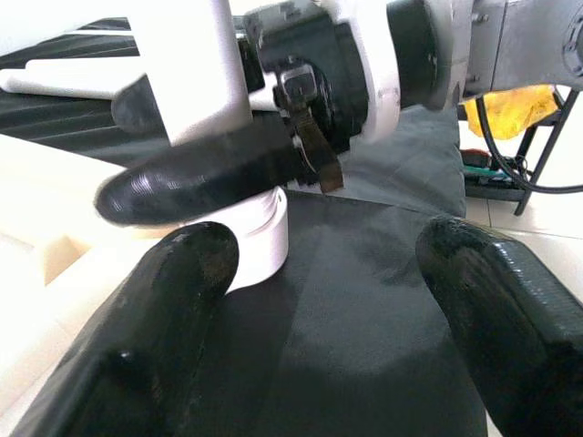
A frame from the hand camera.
> Which one is more in the foreground, the point at [322, 98] or the point at [222, 244]? Tell me briefly.
The point at [222, 244] is in front.
> Distance from camera to the point at [423, 72]: does it exceed 7.2 inches? Reply YES or NO.
NO
> What's the spatial distance between the point at [192, 28] and the point at [322, 98]? Tell me briefly.
My estimate is 1.8 inches.
> What distance separates the point at [496, 16] from the camera? Tell me briefly.
The point at [496, 16] sits about 4.8 inches away.
> The point at [423, 72] and the point at [526, 15]: distance? Tell me briefly.
Somewhere around 1.5 inches.
